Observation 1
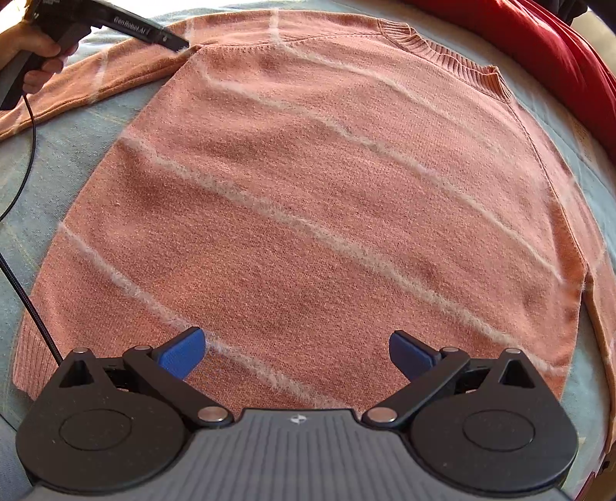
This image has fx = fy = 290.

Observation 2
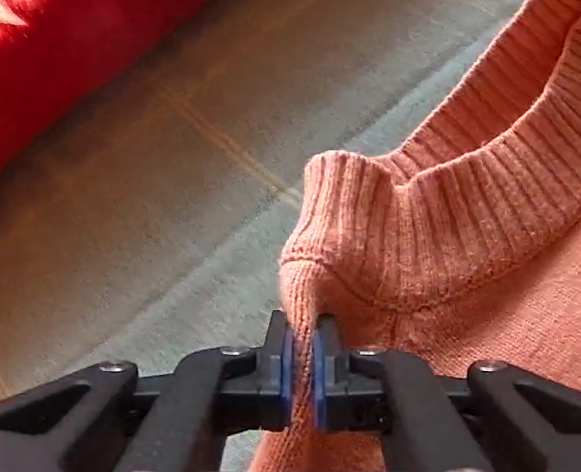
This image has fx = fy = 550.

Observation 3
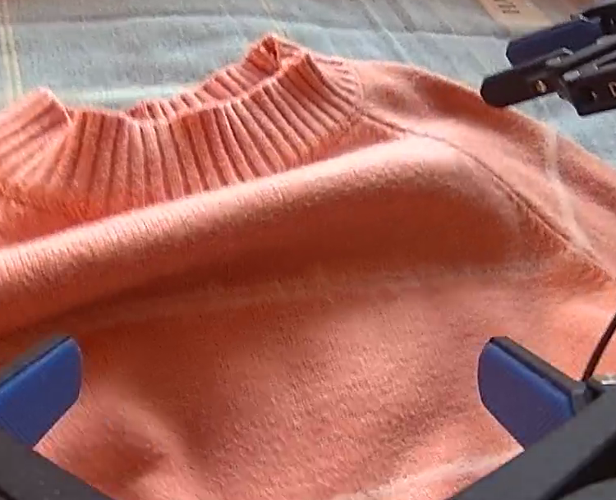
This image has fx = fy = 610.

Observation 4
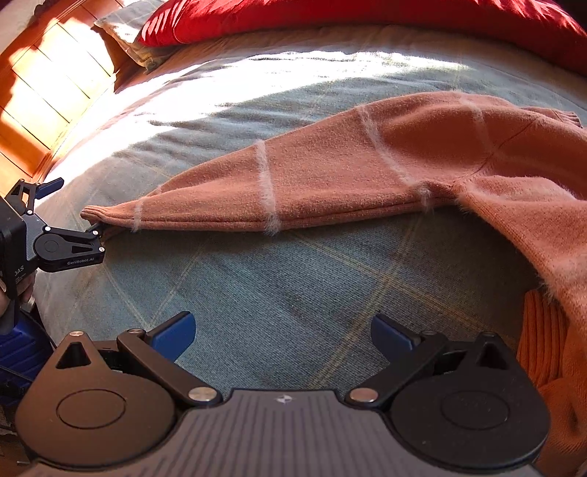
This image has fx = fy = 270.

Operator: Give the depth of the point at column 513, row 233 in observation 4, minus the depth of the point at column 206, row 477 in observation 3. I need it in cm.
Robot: -5.3 cm
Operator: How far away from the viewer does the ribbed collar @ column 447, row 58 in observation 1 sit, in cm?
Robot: 25.0 cm
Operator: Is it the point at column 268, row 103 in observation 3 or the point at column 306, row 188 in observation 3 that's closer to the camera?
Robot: the point at column 306, row 188 in observation 3
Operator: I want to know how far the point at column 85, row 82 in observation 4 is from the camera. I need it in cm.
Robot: 67.5 cm
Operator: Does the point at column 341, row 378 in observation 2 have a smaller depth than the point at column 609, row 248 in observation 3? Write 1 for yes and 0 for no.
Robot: 1
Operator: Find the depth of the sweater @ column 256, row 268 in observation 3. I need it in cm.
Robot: 22.0 cm
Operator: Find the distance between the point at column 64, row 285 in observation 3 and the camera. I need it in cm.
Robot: 18.2 cm
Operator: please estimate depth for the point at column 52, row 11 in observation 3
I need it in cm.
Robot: 28.0 cm
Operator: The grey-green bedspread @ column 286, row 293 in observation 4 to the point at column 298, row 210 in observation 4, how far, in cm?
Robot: 6.6 cm
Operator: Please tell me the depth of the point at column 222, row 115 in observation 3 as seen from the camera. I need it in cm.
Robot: 25.5 cm
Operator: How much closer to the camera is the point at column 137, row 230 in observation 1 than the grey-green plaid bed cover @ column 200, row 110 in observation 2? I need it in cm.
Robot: 9.2 cm
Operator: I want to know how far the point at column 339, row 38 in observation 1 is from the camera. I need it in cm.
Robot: 24.0 cm
